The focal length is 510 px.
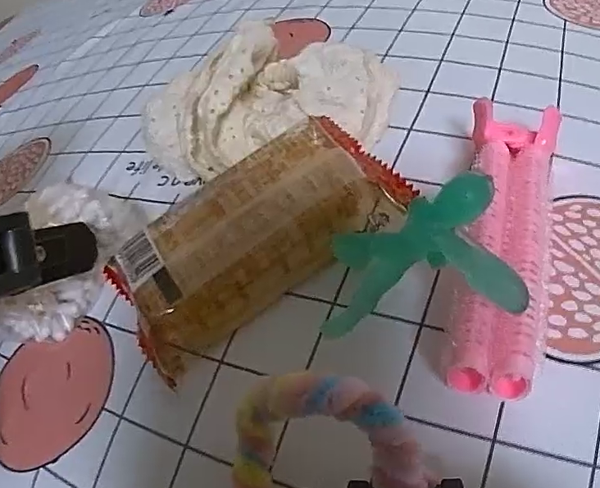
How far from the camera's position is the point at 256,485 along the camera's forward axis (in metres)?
0.127

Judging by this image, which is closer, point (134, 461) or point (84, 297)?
point (134, 461)

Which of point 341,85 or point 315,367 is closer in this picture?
point 315,367

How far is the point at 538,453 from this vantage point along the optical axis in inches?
4.48

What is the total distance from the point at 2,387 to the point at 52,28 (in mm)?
456

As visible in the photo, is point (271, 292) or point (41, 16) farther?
point (41, 16)

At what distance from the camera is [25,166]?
288mm

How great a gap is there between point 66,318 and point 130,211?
0.049m

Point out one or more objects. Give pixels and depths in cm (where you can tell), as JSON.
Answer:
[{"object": "table", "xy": [597, 442], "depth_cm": 11.1}, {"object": "pastel fuzzy ring", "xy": [326, 442]}, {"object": "green dragonfly toy", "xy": [429, 251], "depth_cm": 13.2}, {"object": "cream crochet cloth", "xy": [269, 102], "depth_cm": 19.8}, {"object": "wafer packet", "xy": [261, 245], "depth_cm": 15.0}, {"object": "pink hair roller", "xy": [520, 207], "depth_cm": 13.6}]

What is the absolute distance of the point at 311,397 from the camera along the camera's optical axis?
121 millimetres

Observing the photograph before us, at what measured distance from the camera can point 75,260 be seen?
0.169m

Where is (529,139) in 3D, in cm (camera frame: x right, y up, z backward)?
(7.5, 3.8, -15.7)

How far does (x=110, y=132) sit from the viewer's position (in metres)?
0.273

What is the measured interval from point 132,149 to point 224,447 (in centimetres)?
17.0

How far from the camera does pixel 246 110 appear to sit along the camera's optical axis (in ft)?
0.644

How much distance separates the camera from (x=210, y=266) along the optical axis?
14.9 cm

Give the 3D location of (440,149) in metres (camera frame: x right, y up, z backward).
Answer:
(0.054, 0.039, -0.193)

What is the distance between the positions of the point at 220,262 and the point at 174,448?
5.8 centimetres
